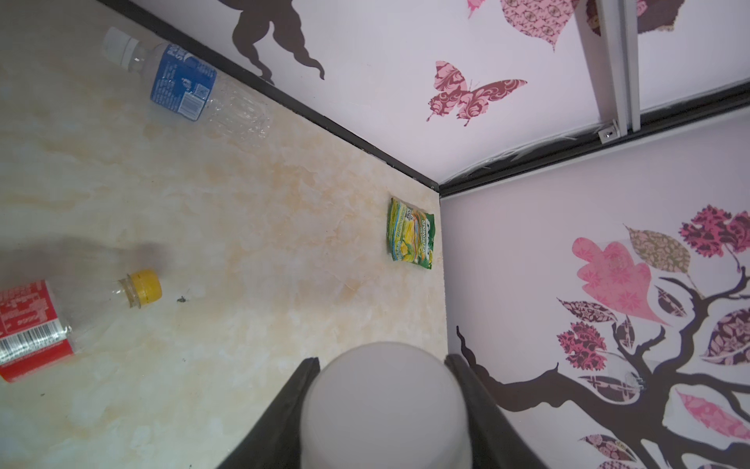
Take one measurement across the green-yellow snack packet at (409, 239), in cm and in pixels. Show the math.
True size ≈ 11.6 cm
Edge pixels: (407, 261), (413, 208)
Apparent size = √((413 - 407)² + (261 - 208)²) = 53 px
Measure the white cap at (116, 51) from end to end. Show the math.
True size ≈ 3.1 cm
Edge pixels: (111, 61), (126, 34)
Apparent size = √((126 - 111)² + (61 - 34)²) = 31 px
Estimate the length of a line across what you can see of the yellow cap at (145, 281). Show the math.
True size ≈ 2.9 cm
Edge pixels: (141, 270), (153, 301)
Apparent size = √((153 - 141)² + (301 - 270)²) = 33 px
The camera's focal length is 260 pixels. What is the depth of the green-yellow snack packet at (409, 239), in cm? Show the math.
Distance = focal length · true size / apparent size = 260 · 11.6 / 53 = 56.9 cm
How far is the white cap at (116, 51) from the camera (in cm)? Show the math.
Distance = focal length · true size / apparent size = 260 · 3.1 / 31 = 26.0 cm
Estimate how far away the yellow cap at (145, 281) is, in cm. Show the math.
Distance = focal length · true size / apparent size = 260 · 2.9 / 33 = 22.8 cm
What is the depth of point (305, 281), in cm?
40.4
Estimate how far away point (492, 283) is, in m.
0.682
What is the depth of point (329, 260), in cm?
44.5
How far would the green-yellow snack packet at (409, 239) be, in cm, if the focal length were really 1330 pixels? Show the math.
Distance = focal length · true size / apparent size = 1330 · 11.6 / 53 = 291.1 cm
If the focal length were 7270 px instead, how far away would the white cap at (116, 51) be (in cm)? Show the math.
Distance = focal length · true size / apparent size = 7270 · 3.1 / 31 = 727.0 cm
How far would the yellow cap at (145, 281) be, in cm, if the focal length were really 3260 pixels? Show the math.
Distance = focal length · true size / apparent size = 3260 · 2.9 / 33 = 286.5 cm
